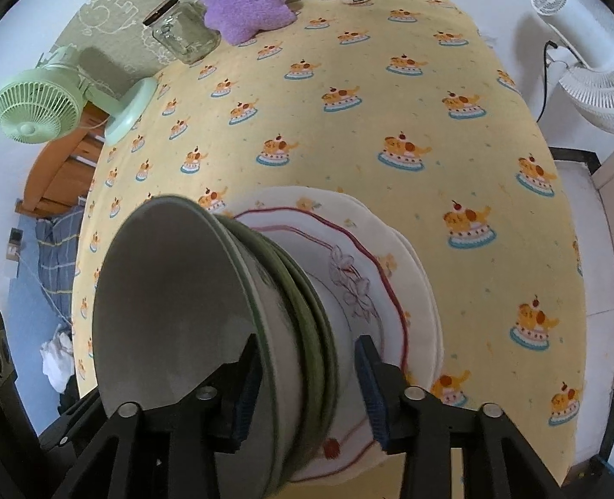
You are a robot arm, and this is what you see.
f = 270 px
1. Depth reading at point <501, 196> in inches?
6.3 inches
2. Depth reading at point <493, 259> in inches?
6.1 inches
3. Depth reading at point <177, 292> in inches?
4.9 inches
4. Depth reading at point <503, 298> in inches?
5.7 inches
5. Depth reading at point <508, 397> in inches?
4.9 inches
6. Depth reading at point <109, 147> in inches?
16.8 inches
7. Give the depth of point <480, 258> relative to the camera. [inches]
6.2 inches
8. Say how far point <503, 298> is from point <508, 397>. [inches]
2.8 inches
